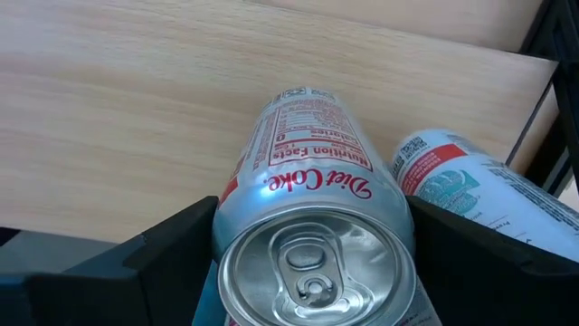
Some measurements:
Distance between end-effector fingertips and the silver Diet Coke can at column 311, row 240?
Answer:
It measures 3.0 cm.
